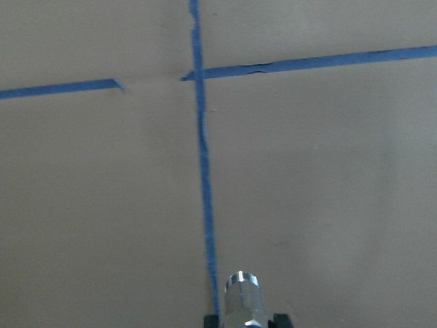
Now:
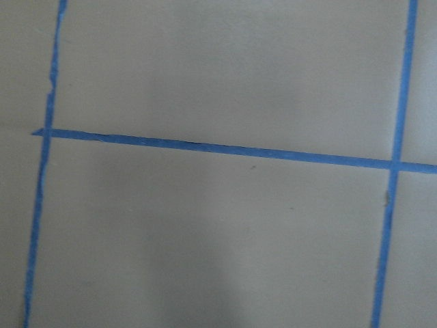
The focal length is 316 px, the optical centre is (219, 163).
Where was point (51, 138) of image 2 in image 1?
[205, 80]
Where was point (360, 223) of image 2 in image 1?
out of view
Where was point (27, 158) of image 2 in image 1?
[182, 109]
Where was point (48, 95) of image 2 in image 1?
[192, 31]
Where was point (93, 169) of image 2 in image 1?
[261, 105]
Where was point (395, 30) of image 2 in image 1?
out of view
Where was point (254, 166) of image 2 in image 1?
out of view
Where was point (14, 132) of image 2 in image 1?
[162, 83]
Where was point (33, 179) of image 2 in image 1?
[193, 132]
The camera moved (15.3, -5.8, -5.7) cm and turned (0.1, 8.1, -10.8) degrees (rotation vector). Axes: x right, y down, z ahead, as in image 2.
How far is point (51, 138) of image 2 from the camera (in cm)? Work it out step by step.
In image 1: (205, 80)
Lens distortion: small
Without the rotation = (205, 80) rotated by (-0.1, -8.1, 10.8) degrees = (176, 74)
Parallax in x = 176 − 51 = 125 px
Pixels from centre = 176 − 219 = -43 px
Depth = (focal length × move right − pixels from centre × move ahead) ÷ parallax = (316 × 15.3 − (-43) × (-5.7)) ÷ 125 = (4834.8 − 245.1) ÷ 125 = 4589.7 ÷ 125 = 36.7 cm
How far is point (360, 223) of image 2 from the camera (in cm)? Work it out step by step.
In image 1: out of view, so can't triangulate
Depth by eye ≈ 35.8 cm
